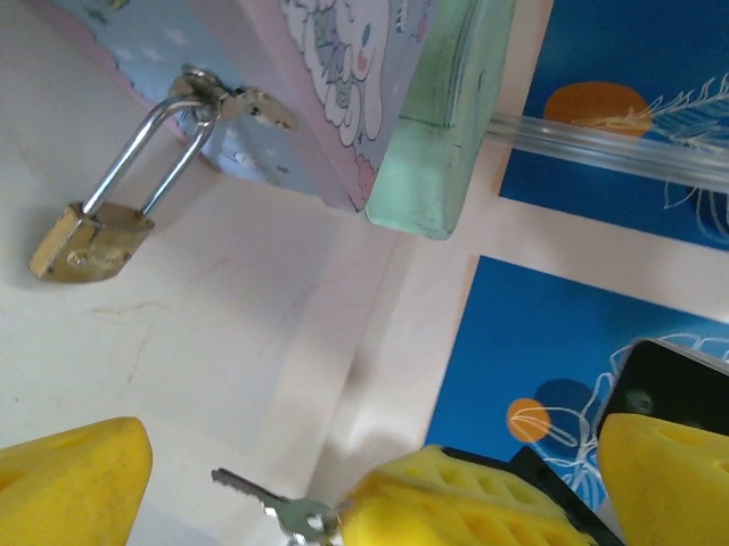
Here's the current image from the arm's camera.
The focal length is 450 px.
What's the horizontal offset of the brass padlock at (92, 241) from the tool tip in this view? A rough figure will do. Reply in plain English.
About 9 cm to the left.
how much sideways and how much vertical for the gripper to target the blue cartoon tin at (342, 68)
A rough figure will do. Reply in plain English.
You'd go 1 cm to the left and 7 cm up.
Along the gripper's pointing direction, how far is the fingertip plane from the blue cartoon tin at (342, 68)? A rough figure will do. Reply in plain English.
About 9 cm, forward only.
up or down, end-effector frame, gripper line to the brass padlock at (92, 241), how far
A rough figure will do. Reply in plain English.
It's 2 cm up.
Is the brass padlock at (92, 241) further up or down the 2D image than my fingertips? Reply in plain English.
The brass padlock at (92, 241) is further up in the 2D image.
